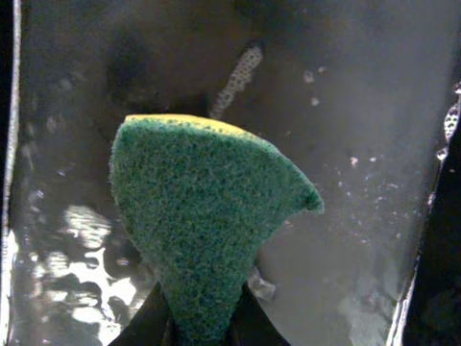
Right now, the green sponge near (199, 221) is 3.6 cm from the gripper tips.
